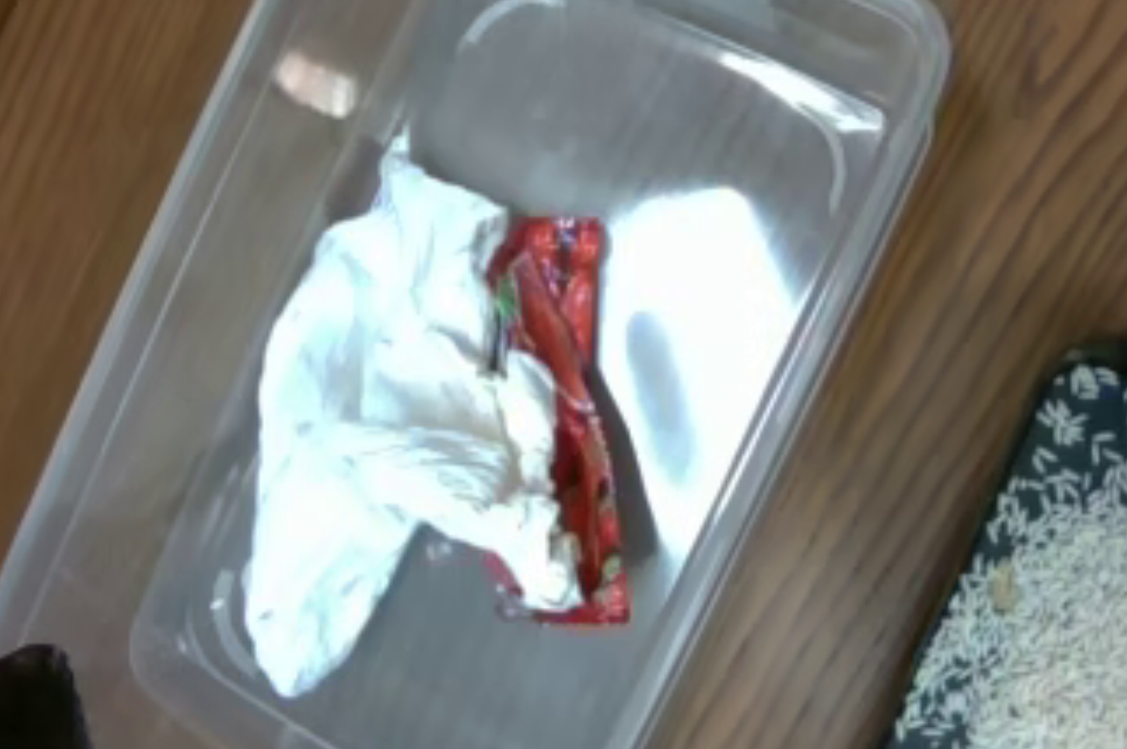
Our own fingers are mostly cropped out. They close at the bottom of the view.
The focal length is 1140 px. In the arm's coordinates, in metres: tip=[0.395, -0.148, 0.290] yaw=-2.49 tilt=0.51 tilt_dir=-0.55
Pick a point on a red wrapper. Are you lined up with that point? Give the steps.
Red wrapper: at (544, 271)
Spot straight below the gripper: (797, 439)
Error right in the picture ≈ -0.085 m
Error up in the picture ≈ 0.056 m
Picture right, in the arm's axes = (cos(yaw), sin(yaw)) = (cos(-2.49), sin(-2.49)) = (-0.795, -0.606)
Picture up, in the arm's axes = (-sin(yaw), cos(yaw)) = (0.606, -0.795)
Move = error right × picture right + error up × picture up = -0.085 × (-0.795, -0.606) + 0.056 × (0.606, -0.795) = (0.102, 0.007) m
Target = tip + move = (0.395, -0.148) + (0.102, 0.007) = (0.497, -0.141) m
Distance to move = √(0.102² + 0.007²) = 0.102 m
Lined up (within 0.02 m)? 0.102 ≥ 0.02, so no
